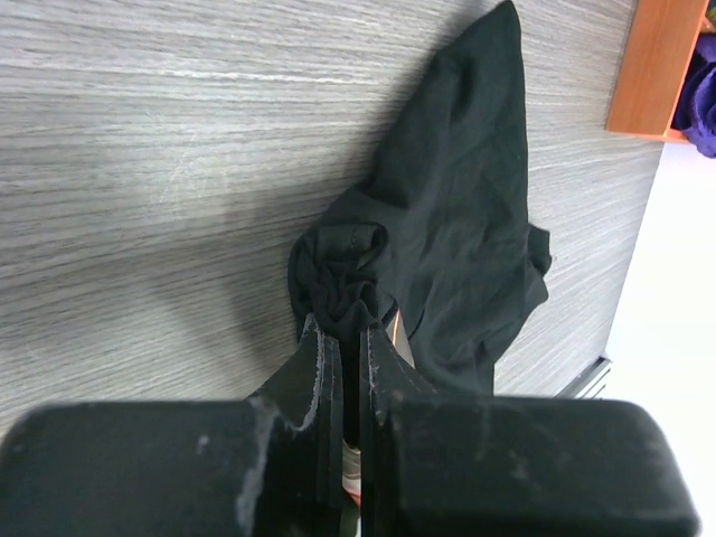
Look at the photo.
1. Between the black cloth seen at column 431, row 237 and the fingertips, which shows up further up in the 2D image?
In the 2D image, the black cloth seen at column 431, row 237 appears further up.
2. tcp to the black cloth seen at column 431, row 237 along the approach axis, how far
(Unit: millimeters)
Approx. 80 mm.
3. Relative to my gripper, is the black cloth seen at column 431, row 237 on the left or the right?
I'd say right.
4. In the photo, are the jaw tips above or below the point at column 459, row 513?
The jaw tips appear above the point at column 459, row 513 in the photo.
